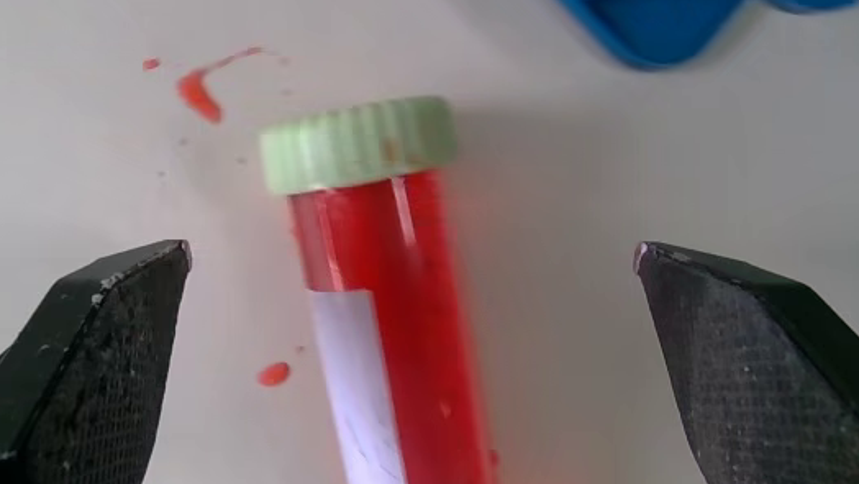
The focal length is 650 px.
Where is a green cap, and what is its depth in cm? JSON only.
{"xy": [340, 148], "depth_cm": 10.9}
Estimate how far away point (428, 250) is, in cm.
11.5
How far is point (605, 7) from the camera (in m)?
0.130
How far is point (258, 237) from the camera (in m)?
0.129
